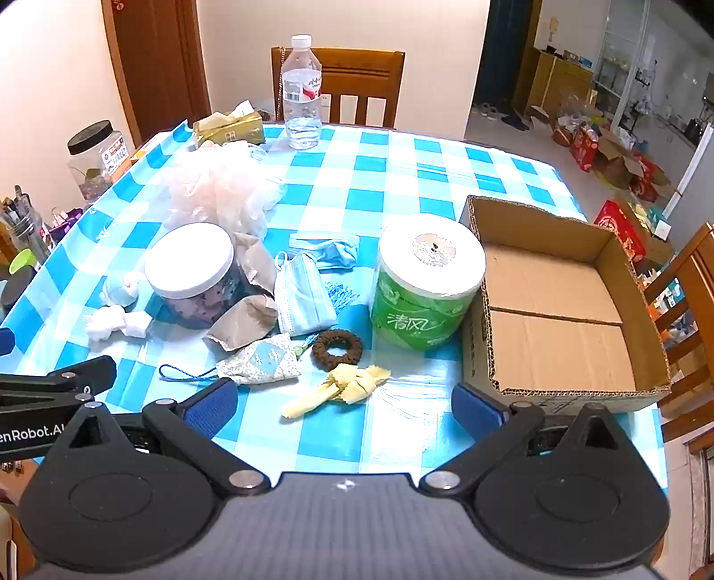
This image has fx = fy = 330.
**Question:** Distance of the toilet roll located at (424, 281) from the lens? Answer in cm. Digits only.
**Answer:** 25.9

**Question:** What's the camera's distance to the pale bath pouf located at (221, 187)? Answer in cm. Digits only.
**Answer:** 33.5

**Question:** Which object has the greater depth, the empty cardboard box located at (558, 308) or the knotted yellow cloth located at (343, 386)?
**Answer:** empty cardboard box

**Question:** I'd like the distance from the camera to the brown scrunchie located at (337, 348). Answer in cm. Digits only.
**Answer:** 32.9

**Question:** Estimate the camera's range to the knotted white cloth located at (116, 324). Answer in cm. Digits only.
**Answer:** 30.8

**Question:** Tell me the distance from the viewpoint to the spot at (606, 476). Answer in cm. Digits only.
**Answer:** 4.9

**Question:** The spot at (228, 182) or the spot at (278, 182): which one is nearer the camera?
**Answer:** spot at (228, 182)

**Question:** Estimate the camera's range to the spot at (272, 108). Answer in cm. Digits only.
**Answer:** 181.2

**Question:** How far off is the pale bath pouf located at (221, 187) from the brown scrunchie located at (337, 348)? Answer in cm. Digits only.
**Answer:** 21.7

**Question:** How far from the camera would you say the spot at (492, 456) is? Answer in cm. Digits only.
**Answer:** 6.8

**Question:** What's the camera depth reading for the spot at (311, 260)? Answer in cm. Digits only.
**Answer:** 34.8

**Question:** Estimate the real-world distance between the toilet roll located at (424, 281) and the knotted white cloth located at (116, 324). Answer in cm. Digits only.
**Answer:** 32.6

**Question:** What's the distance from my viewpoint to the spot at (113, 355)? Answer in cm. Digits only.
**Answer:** 30.9

